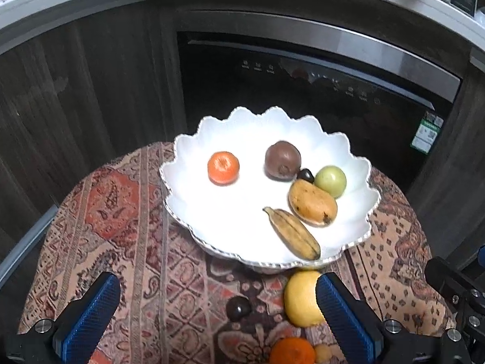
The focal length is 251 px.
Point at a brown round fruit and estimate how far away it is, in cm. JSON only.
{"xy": [283, 161], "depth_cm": 34.3}
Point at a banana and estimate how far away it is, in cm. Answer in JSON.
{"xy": [294, 229], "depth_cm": 28.0}
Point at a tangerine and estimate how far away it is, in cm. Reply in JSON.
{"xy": [223, 167], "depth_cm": 35.1}
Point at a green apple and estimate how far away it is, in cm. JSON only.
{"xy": [331, 181], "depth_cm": 31.7}
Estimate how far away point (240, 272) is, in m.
0.292
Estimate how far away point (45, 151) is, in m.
0.373
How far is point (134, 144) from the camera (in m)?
0.582
